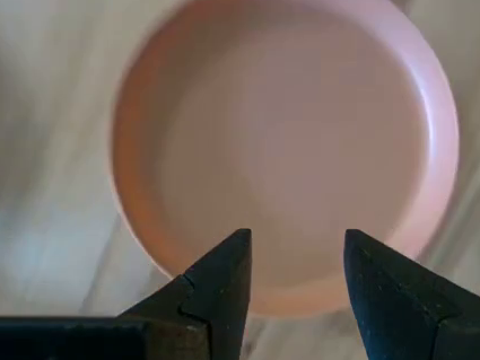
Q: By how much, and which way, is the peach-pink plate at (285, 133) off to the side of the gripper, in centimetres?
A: left by 0.1
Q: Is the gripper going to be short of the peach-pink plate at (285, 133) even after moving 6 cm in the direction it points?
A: yes
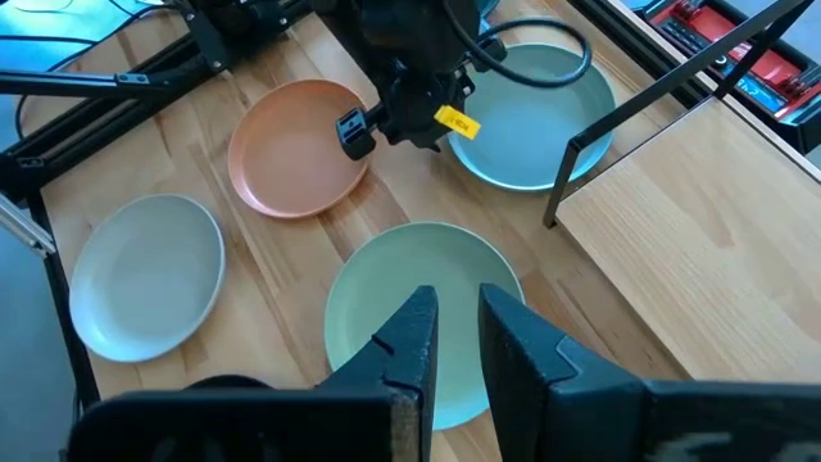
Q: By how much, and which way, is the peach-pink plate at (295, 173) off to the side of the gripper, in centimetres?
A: left by 16.4
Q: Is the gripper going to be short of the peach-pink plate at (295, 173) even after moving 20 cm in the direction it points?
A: yes
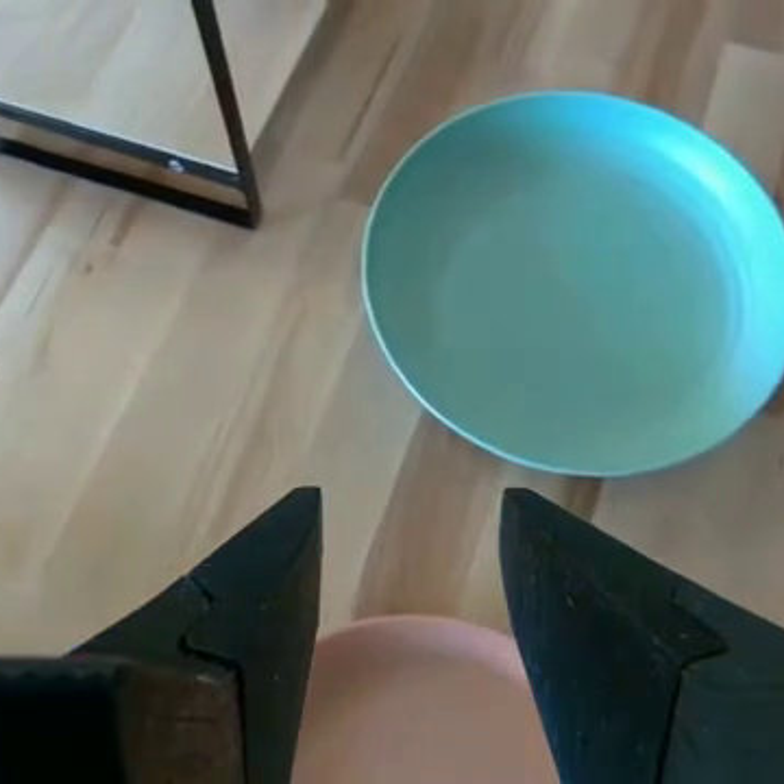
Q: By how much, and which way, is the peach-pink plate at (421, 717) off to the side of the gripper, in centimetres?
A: right by 1.7
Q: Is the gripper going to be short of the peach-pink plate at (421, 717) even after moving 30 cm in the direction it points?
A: no
